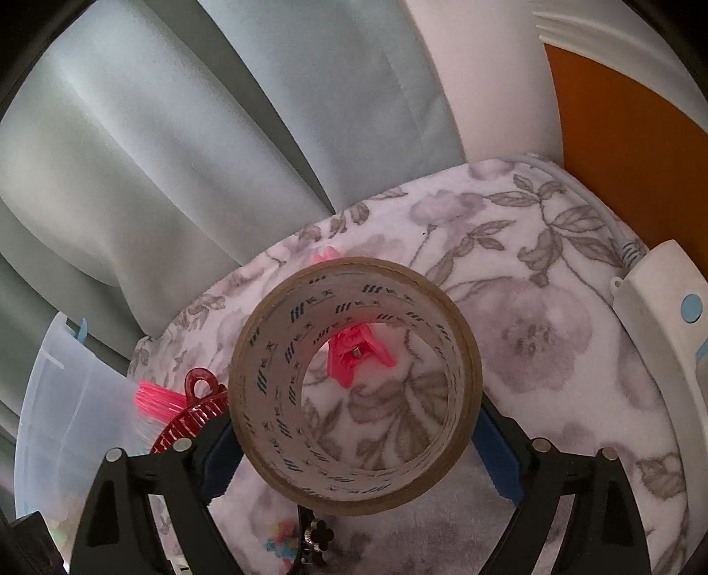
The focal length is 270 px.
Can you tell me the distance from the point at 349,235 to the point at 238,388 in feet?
0.551

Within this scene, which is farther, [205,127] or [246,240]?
[246,240]

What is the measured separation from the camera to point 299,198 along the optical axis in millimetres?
212

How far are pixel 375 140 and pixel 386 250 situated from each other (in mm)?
91

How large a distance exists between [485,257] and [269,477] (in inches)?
6.11

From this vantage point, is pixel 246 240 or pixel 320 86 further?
pixel 246 240

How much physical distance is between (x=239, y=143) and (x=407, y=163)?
13.8 centimetres

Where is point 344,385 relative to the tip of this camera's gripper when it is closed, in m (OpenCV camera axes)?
(-0.009, 0.004, 0.014)

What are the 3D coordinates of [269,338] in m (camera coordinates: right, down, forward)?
(-0.033, 0.010, 0.096)

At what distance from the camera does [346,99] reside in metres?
0.149

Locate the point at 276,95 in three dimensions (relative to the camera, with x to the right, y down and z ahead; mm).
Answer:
(-55, -144, 133)

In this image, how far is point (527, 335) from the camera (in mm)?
112

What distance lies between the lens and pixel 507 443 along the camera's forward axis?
6.9 cm

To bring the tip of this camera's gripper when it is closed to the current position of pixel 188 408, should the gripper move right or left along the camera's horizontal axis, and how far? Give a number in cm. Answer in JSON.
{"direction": "left", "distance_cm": 10.4}

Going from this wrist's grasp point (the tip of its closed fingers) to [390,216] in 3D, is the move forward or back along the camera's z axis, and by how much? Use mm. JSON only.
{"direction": "forward", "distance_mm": 82}

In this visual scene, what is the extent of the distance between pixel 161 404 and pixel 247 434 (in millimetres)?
138

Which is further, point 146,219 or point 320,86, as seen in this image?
point 146,219

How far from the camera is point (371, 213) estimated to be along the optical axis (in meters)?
0.224

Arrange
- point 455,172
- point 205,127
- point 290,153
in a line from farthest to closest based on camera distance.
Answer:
point 455,172 → point 290,153 → point 205,127

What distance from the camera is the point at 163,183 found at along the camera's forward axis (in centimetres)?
16.0

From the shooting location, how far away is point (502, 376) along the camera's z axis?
0.108 m

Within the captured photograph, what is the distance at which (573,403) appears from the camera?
0.084 meters

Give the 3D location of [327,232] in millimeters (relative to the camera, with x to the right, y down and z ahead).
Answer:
(-28, -70, 235)

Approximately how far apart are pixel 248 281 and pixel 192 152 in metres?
0.146

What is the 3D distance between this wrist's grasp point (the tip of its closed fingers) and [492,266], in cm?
9.9

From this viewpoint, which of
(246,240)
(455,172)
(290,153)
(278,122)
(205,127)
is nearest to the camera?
(205,127)

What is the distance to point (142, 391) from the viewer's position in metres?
0.160
